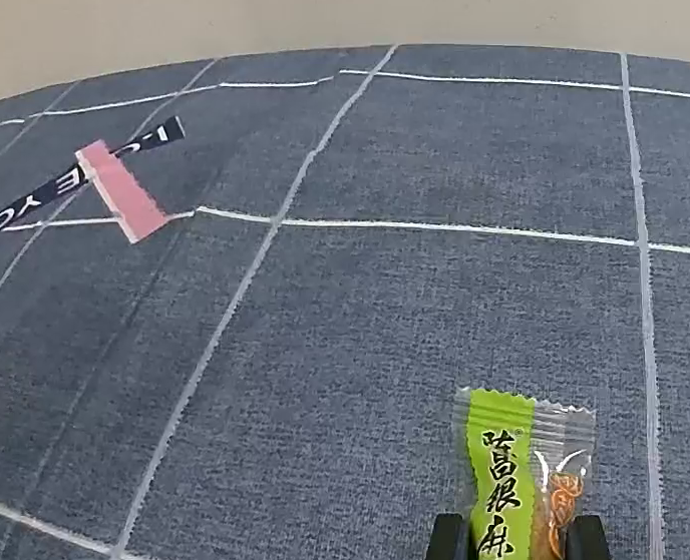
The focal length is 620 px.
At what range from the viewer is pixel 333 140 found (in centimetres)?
25.8

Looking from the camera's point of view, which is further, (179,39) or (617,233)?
(179,39)

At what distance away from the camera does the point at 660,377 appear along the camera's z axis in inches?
5.50

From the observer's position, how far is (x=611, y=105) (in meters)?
0.25

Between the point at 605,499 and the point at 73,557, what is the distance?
0.431ft

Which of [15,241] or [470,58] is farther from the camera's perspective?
[470,58]

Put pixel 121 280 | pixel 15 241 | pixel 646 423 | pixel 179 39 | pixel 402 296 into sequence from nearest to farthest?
pixel 646 423 → pixel 402 296 → pixel 121 280 → pixel 15 241 → pixel 179 39

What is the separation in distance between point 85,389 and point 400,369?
0.10 meters

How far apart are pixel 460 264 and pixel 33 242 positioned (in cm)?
19.2

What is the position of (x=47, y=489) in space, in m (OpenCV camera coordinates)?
(-0.088, 0.053, 0.154)

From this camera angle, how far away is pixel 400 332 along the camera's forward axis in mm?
169

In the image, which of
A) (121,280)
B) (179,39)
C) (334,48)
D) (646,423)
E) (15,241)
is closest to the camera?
(646,423)

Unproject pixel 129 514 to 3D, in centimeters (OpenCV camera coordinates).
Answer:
(-5.7, 5.5, 14.3)

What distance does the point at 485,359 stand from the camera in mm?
156

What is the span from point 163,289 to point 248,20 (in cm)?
22.4

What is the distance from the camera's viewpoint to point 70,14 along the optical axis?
39.7 cm

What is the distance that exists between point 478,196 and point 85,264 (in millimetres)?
151

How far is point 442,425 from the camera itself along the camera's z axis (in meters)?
0.14

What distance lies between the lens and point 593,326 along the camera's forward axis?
0.515ft

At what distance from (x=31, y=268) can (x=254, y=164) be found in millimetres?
104

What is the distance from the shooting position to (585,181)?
0.683 feet

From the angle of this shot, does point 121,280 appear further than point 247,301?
Yes

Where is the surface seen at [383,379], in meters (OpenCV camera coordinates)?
(0.010, 0.025, 0.158)
